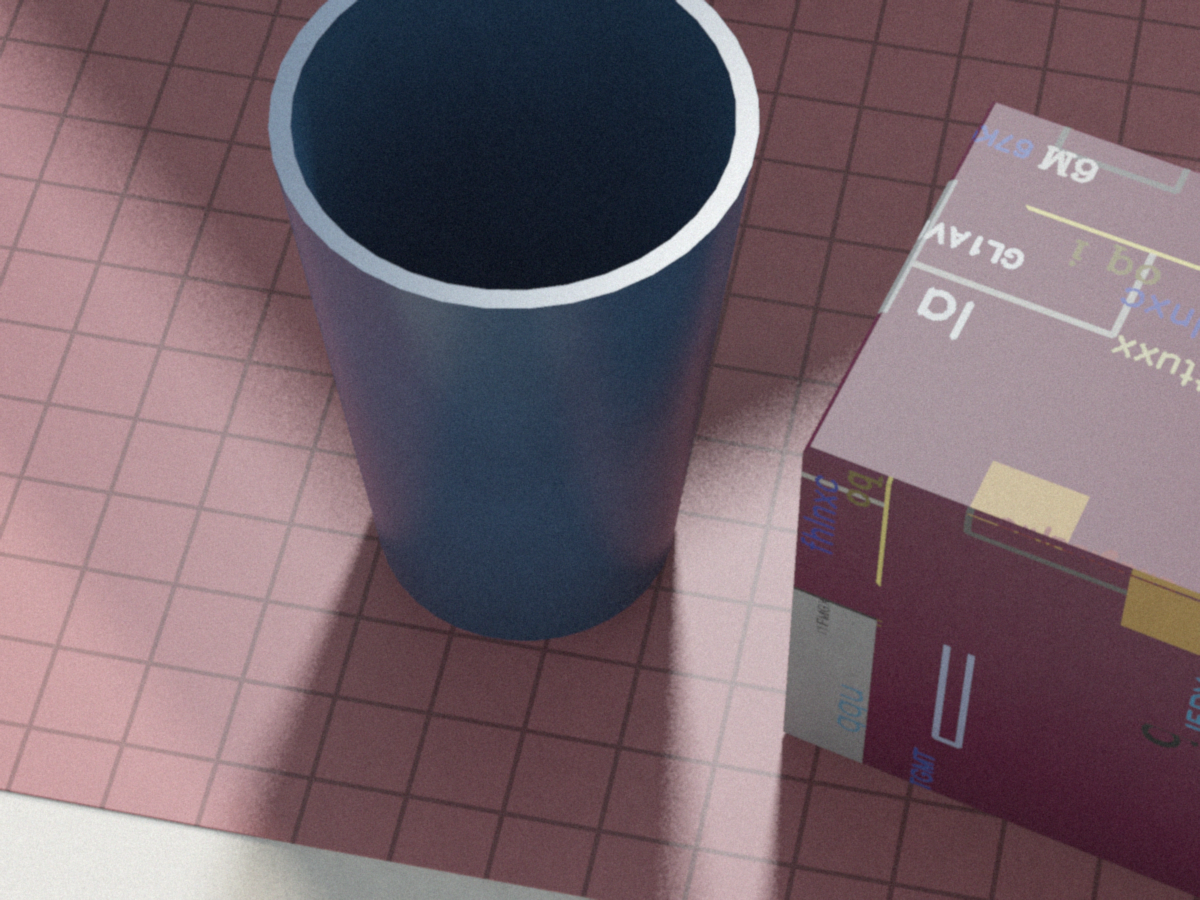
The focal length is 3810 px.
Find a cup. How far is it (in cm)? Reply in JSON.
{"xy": [518, 189], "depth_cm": 57.9}
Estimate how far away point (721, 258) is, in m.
0.527
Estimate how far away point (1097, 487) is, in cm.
51.6
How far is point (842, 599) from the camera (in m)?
0.545
